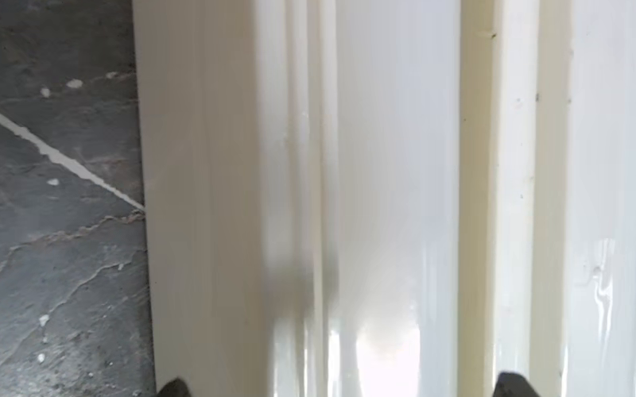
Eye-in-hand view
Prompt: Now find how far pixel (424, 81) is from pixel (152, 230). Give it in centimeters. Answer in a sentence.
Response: I'd say 8.6 centimetres.

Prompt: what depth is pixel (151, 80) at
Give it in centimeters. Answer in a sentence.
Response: It's about 14.1 centimetres away.

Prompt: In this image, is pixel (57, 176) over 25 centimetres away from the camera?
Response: no

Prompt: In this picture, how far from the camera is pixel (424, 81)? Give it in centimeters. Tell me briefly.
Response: Maybe 12.0 centimetres.

